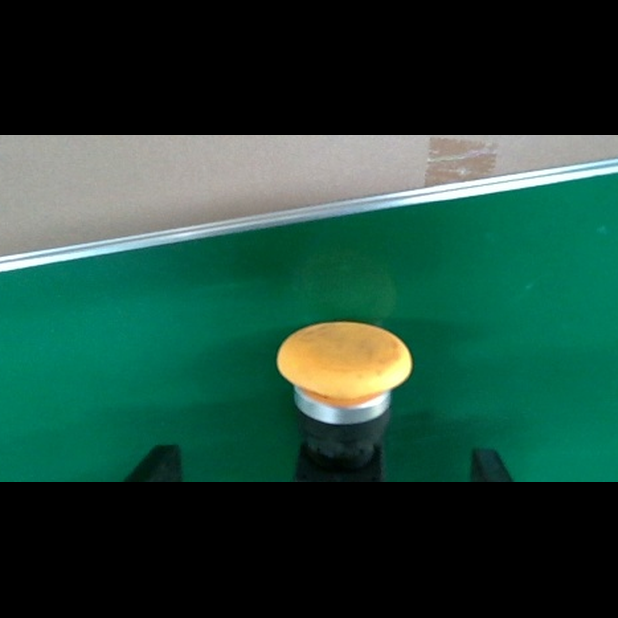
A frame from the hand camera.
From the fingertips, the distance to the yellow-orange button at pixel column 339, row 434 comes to 0.9 inches.
